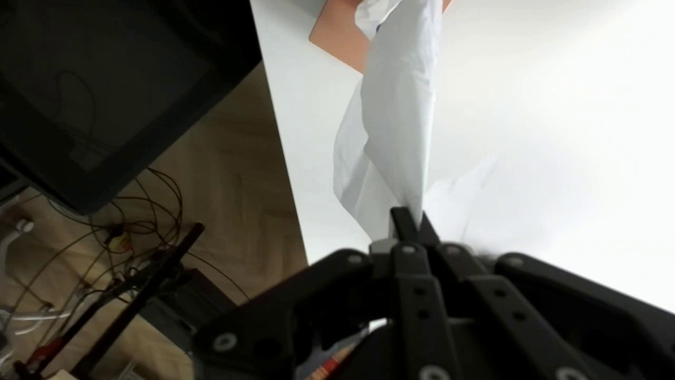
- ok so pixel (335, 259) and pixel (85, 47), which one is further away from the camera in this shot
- Pixel (85, 47)
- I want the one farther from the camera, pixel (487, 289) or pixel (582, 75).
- Pixel (582, 75)
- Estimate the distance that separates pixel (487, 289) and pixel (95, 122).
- 58.5 cm
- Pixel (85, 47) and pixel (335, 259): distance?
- 57.8 cm
